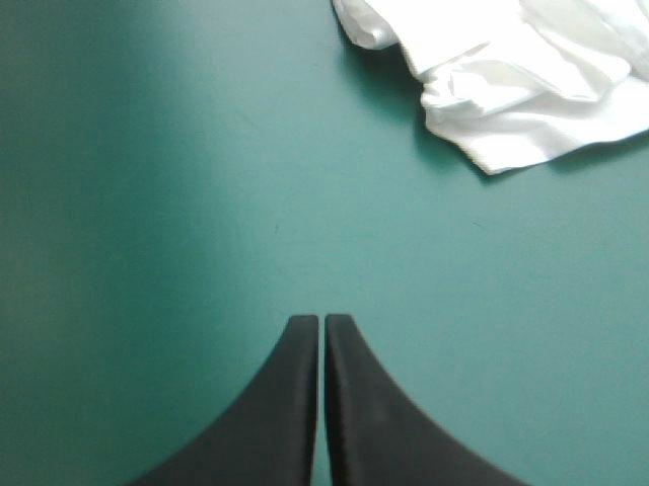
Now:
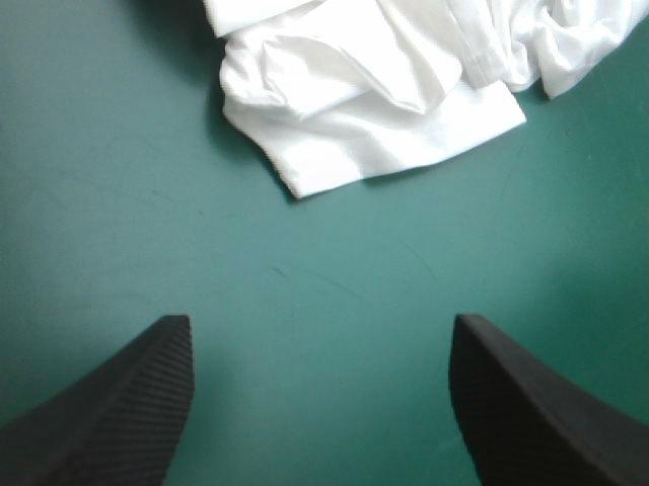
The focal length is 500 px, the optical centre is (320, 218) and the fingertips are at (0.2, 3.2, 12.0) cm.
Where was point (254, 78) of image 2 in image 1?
[444, 93]
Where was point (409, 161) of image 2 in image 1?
[588, 139]
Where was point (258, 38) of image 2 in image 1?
[445, 71]
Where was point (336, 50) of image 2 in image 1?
[507, 65]
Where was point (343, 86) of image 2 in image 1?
[518, 89]
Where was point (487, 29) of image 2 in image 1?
[644, 30]
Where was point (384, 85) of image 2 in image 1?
[554, 85]
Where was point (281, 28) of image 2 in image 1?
[462, 61]
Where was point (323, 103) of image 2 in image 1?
[503, 103]
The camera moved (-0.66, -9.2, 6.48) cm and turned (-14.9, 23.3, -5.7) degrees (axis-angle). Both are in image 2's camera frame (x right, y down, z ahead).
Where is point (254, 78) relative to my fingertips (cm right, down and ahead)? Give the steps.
Same point in image 1: (444, 93)
Lens distortion: small
With the camera's turn undone = (444, 93) rotated by (14.9, -23.3, 5.7) degrees = (258, -51)
Shift in y = -51 - 78 = -129 px
Pixels from centre = -51 - 218 = -269 px
Depth = (focal length × move down - pixels from centre × move ahead) / shift = (500 × (-9.2) - (-269) × 6.48) / (-129) = (-4600 - (-1743.12)) / (-129) = -2856.88 / (-129) = 22.1 cm
Right of the camera = (x - centre x) × depth / focal length = (254 - 320) × 22.1 / 500 = -2.9 cm
Down from the camera = (y - centre y) × depth / focal length = (78 - 218) × 22.1 / 500 = -6.2 cm
Offset = (right, down, depth) - fingertips = (-2.9, -6.2, 22.1) - (0.2, 3.2, 12.0) = (-3.1, -9.4, 10.1) cm
Between the fingers? no
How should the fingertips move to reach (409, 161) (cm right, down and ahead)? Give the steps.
Same point in image 1: (588, 139)
Lens distortion: small
With the camera's turn undone = (588, 139) rotated by (14.9, -23.3, 5.7) degrees = (384, 31)
Shift in y = 31 - 161 = -130 px
Pixels from centre = 31 - 218 = -187 px
Depth = (focal length × move down - pixels from centre × move ahead) / shift = (500 × (-9.2) - (-187) × 6.48) / (-130) = (-4600 - (-1211.76)) / (-130) = -3388.24 / (-130) = 26.1 cm
Right of the camera = (x - centre x) × depth / focal length = (409 - 320) × 26.1 / 500 = 4.6 cm
Down from the camera = (y - centre y) × depth / focal length = (161 - 218) × 26.1 / 500 = -3.0 cm
Offset = (right, down, depth) - fingertips = (4.6, -3.0, 26.1) - (0.2, 3.2, 12.0) = (4.4, -6.2, 14.1) cm
Between the fingers? no
